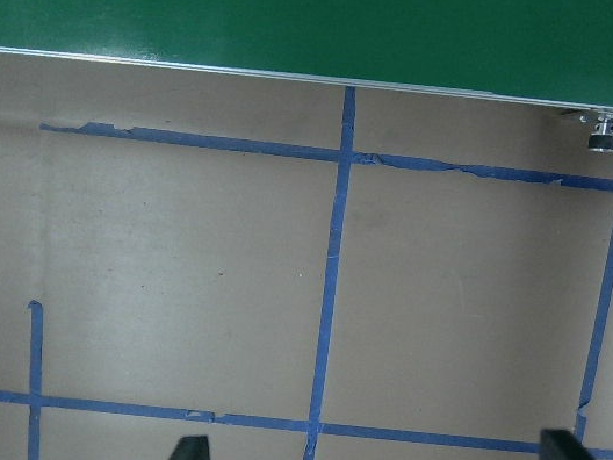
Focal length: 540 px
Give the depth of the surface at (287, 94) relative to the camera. That's 444 millimeters.
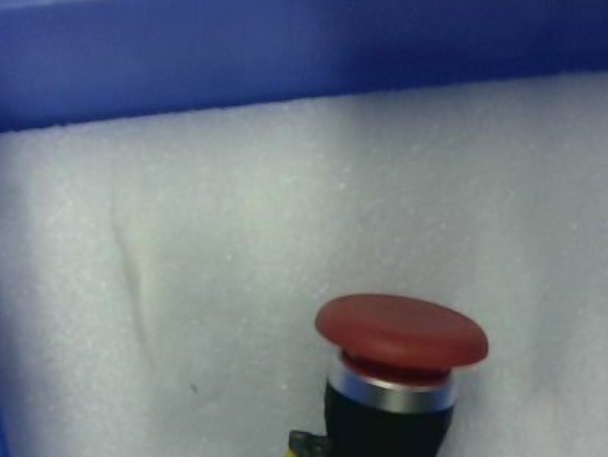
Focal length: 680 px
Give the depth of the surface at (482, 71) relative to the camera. That's 165 millimeters.
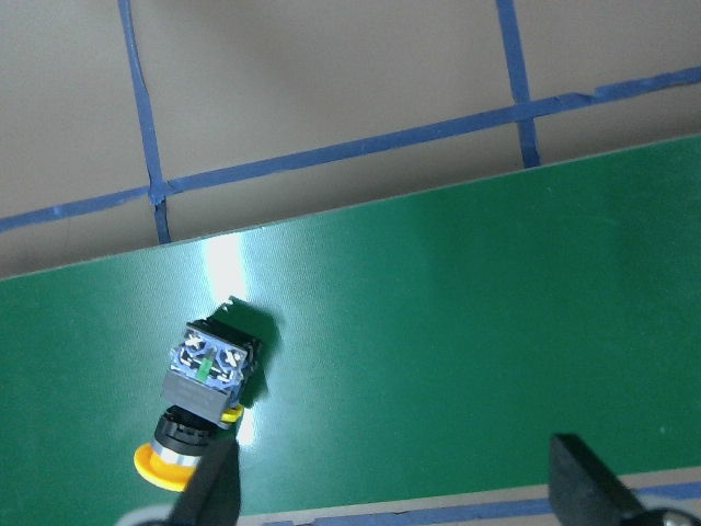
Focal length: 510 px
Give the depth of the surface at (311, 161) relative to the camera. That's 329 millimeters.
